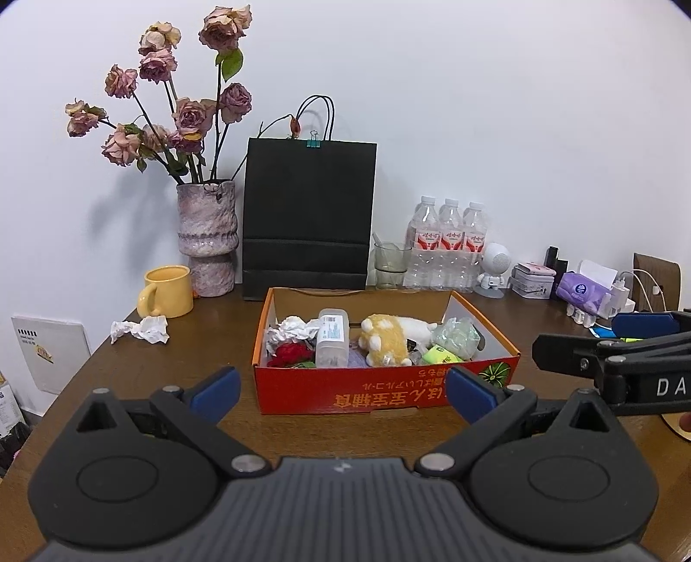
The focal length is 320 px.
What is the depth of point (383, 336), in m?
0.437
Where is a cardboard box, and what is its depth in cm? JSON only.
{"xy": [284, 391], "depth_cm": 33.4}
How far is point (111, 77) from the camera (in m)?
0.362
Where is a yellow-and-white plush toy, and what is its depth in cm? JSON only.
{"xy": [385, 336], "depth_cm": 43.7}
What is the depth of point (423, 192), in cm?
73.0
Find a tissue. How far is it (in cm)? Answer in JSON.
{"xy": [152, 328], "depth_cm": 47.6}
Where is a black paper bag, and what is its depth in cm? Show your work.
Pixel: (308, 199)
Edges: (243, 217), (370, 224)
Size in pixels = sqrt((370 - 243)^2 + (224 - 217)^2) = 127 px
Real size: about 25.1 cm
Depth = focal length * real size / size in pixels = 320 * 25.1 / 127 = 63.2 cm
